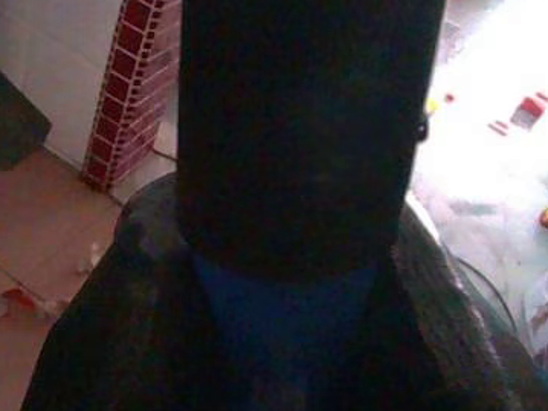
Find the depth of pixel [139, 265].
About 68 mm.
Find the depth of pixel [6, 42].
About 1125 mm.
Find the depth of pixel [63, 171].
About 1196 mm.
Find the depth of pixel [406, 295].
About 69 mm.
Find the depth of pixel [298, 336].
About 69 mm.
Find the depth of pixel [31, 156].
About 1190 mm.
